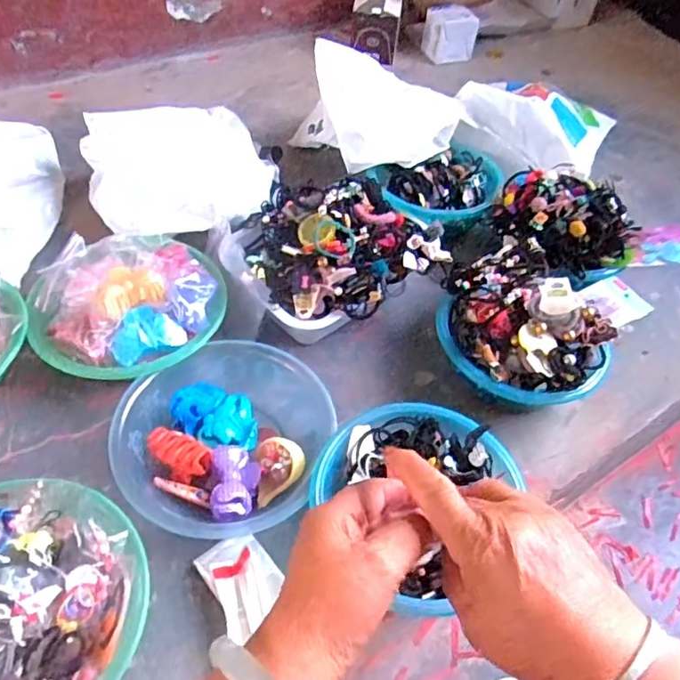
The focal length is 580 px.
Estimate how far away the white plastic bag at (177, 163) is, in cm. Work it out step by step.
Edge pixels: (89, 182), (276, 166)
Physical size ≈ 29.3 cm
Size in pixels = sqrt((276 - 89)^2 + (182 - 166)^2) = 188 px
Distance from the camera = focal length * physical size / size in pixels = 580 * 29.3 / 188 = 90.4 cm
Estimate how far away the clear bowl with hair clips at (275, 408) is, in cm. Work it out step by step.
Edge pixels: (108, 429), (336, 429)
Physical size ≈ 26.2 cm
Size in pixels = 336 - 108 = 228 px
Distance from the camera = focal length * physical size / size in pixels = 580 * 26.2 / 228 = 66.6 cm
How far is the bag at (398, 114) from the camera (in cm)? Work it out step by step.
Edge pixels: (323, 107), (462, 107)
Physical size ≈ 23.3 cm
Size in pixels = 462 - 323 = 139 px
Distance from the camera = focal length * physical size / size in pixels = 580 * 23.3 / 139 = 97.2 cm
